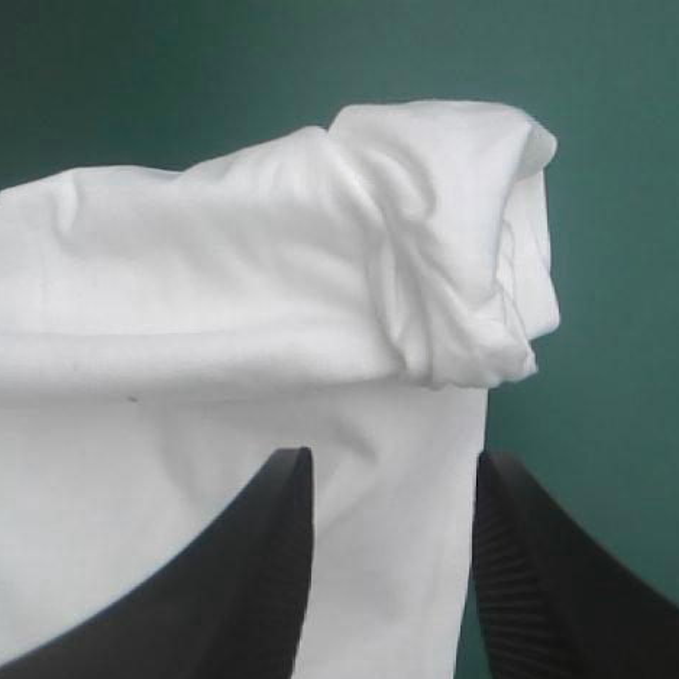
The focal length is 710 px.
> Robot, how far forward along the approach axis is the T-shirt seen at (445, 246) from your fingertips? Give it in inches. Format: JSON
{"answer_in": 2.0}
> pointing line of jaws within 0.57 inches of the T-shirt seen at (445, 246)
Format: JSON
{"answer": false}
